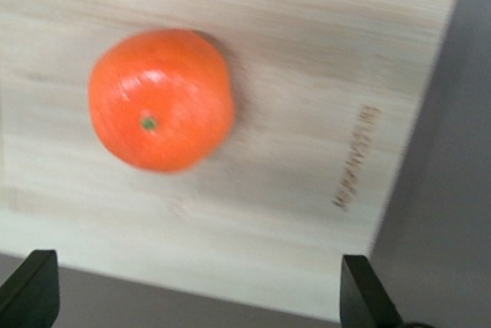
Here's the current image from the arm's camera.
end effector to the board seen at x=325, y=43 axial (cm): 11.3
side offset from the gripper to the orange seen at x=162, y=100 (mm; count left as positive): +22
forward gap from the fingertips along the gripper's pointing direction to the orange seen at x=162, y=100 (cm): 6.8
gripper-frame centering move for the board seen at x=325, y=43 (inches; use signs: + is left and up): [-2.5, +3.3]
